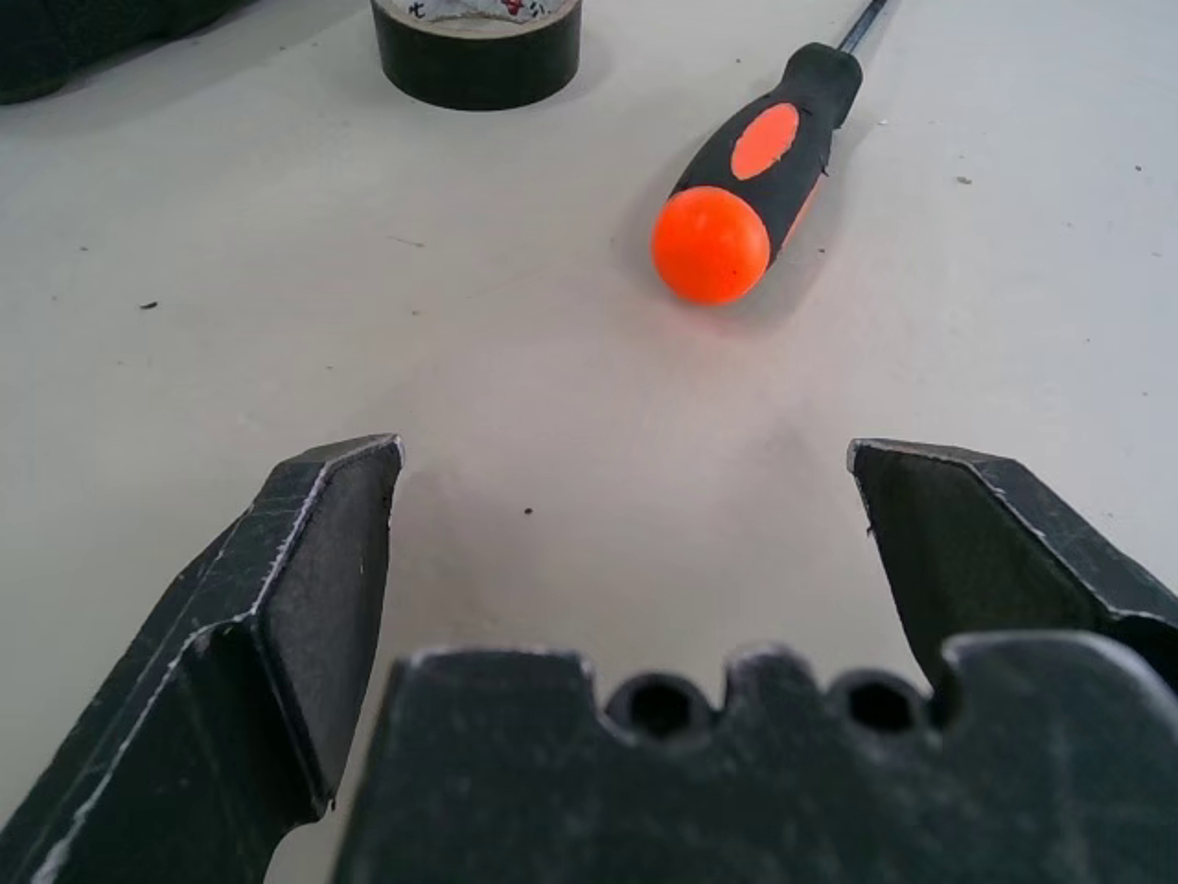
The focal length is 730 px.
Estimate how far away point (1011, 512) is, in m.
0.069
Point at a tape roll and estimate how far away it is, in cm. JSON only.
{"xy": [473, 39], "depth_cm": 17.2}
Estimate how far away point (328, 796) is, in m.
0.068
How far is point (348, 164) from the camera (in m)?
0.171
